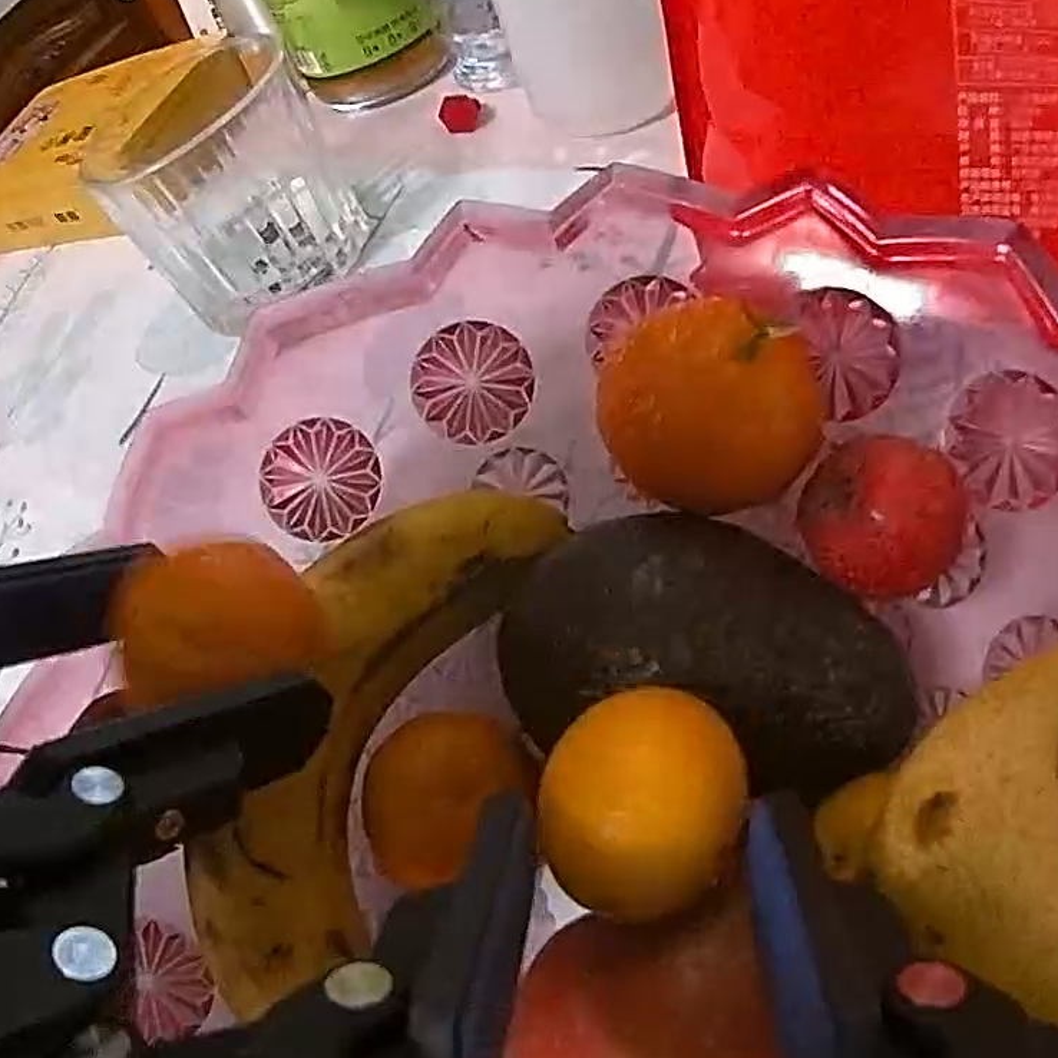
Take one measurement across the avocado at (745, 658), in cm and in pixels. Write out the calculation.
True span ≈ 8.0 cm
Edges: (508, 609), (915, 694)
Span in the image = √((915 - 508)² + (694 - 609)²) = 416 px
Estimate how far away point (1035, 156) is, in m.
0.174
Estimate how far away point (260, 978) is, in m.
0.144
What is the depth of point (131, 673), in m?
0.128
